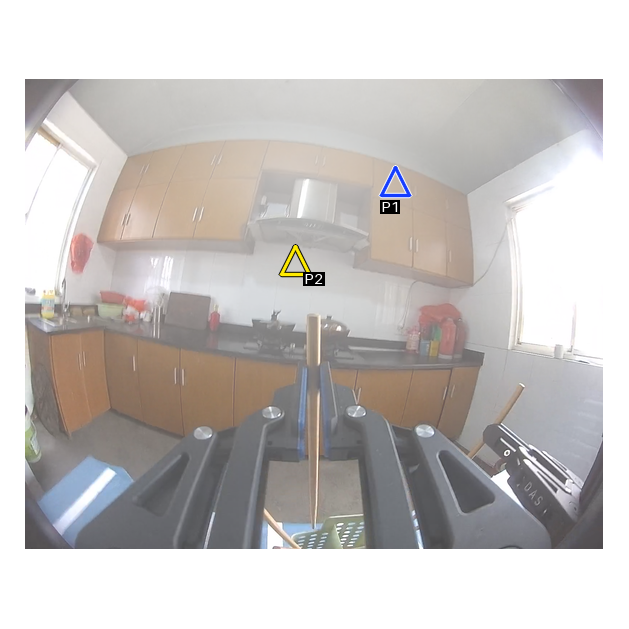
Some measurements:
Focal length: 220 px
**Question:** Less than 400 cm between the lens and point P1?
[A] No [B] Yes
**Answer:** B

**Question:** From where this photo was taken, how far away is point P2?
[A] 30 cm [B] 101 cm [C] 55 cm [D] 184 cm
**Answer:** D

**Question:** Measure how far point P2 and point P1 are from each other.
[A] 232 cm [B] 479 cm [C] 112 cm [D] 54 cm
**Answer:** C

